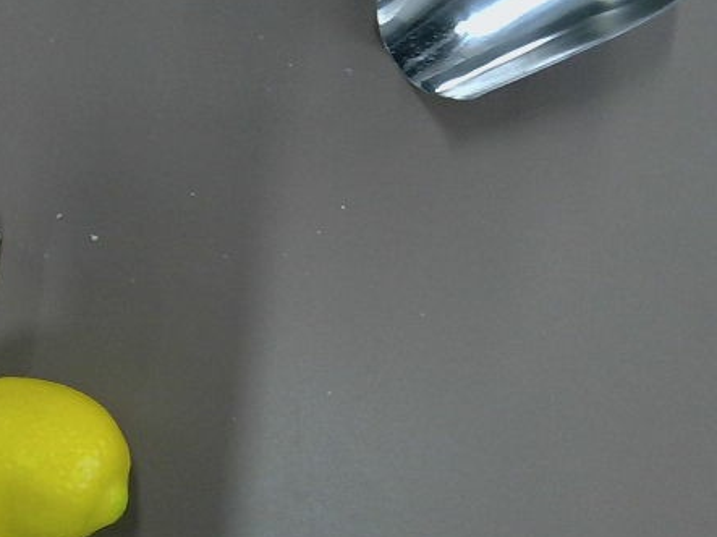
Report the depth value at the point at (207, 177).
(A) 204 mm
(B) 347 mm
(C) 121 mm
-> (B) 347 mm
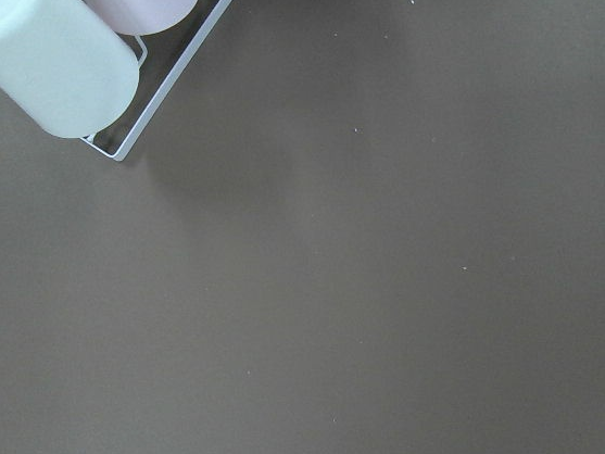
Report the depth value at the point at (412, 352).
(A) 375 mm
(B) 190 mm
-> (A) 375 mm
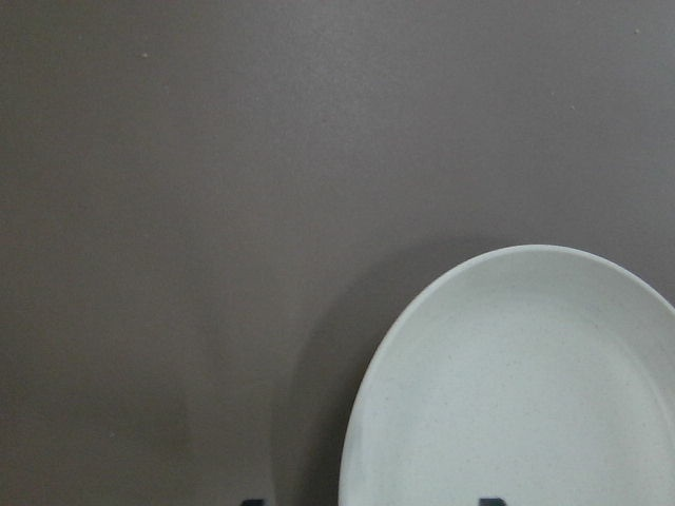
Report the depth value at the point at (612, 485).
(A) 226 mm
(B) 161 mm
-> (A) 226 mm
